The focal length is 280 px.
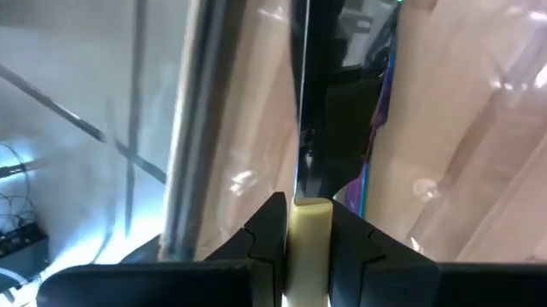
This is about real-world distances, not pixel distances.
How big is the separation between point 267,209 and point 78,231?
282.1 cm

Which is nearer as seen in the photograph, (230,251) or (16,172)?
(230,251)

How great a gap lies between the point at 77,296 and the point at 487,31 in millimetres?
155

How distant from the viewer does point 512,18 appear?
0.110m

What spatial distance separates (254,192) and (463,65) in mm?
138

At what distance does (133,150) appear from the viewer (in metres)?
1.650

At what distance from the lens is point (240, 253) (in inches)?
2.44

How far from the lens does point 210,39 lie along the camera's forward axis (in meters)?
0.164

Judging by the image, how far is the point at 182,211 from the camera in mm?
225

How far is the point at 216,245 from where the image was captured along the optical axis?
0.748 ft

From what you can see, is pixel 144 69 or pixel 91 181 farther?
pixel 91 181

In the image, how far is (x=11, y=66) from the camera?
6.762ft

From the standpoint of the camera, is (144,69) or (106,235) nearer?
(144,69)

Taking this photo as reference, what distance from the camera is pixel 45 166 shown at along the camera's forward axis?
7.385 feet

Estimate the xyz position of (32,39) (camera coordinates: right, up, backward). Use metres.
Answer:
(-1.582, 0.750, -1.831)

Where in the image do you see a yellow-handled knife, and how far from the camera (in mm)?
[307,249], 78 mm

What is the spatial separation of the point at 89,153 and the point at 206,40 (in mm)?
2103

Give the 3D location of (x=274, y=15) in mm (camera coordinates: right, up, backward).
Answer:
(1, 75, -152)
